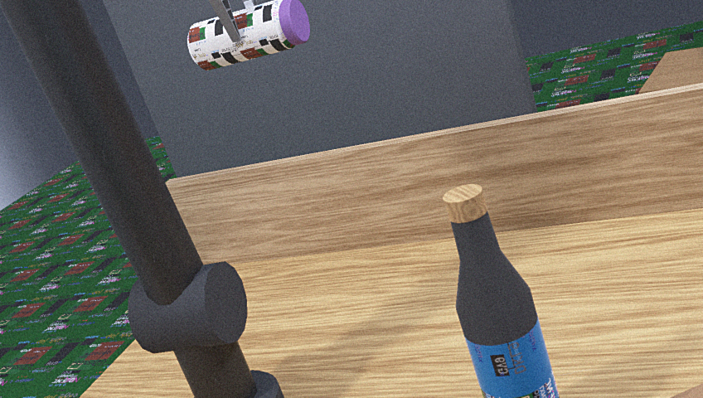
estimated depth of the spot at pixel (x=463, y=118): 1.670 m.
distance the bottle at (x=496, y=307) to the jar at (x=254, y=33): 0.514 m.
front-most of the bottle at (x=496, y=307), the spot at pixel (x=176, y=334): The bottle at (x=496, y=307).
estimated depth of the spot at pixel (x=181, y=308): 0.754 m.
the spot at pixel (x=181, y=308) / the spot at pixel (x=495, y=365) distance: 0.292 m.
